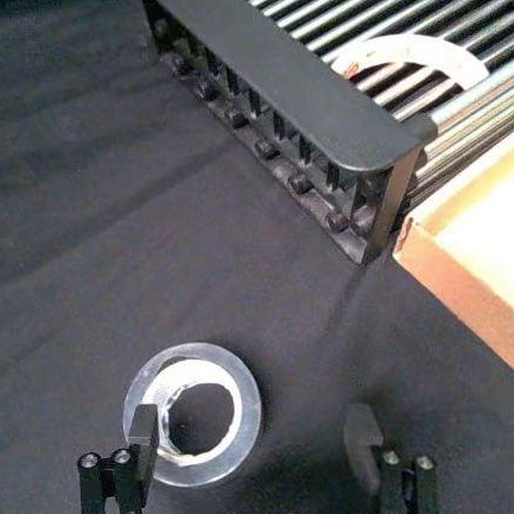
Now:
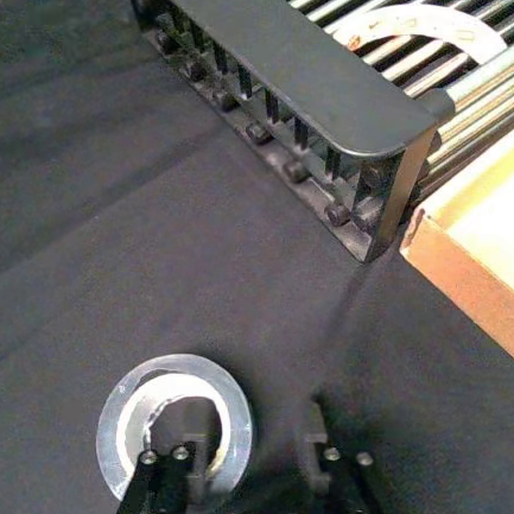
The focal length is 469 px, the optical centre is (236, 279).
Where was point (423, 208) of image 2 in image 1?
[412, 216]
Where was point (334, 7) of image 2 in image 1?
[332, 37]
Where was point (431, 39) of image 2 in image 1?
[422, 67]
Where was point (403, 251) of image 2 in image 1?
[395, 254]
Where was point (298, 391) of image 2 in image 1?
[302, 378]
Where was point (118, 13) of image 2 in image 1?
[137, 38]
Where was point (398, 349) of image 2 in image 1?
[390, 341]
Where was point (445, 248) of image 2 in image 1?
[432, 251]
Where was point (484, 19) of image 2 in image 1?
[470, 49]
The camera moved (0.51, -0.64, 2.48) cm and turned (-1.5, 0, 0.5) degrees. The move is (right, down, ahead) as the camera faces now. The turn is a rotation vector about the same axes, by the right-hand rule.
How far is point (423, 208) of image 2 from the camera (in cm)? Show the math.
In image 1: (412, 216)
Lens distortion: small
Without the rotation = (412, 216) rotated by (1.5, 0, -0.5) degrees = (412, 202)
Shift in x = 412 - 423 = -11 px
Pixels from centre = 412 - 236 = 176 px
Depth = (focal length · move right - pixels from centre · move ahead) / shift = (469 · 0.51 - 176 · 2.48) / (-11) = (239.19 - 436.48) / (-11) = -197.29 / (-11) = 17.9 cm
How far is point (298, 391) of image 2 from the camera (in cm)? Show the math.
In image 1: (302, 378)
Lens distortion: small
Without the rotation = (302, 378) rotated by (1.5, 0, -0.5) degrees = (302, 365)
Shift in y = 365 - 391 = -26 px
Pixels from centre = 365 - 279 = 86 px
Depth = (focal length · move down - pixels from centre · move ahead) / shift = (469 · (-0.64) - 86 · 2.48) / (-26) = (-300.16 - 213.28) / (-26) = -513.44 / (-26) = 19.7 cm
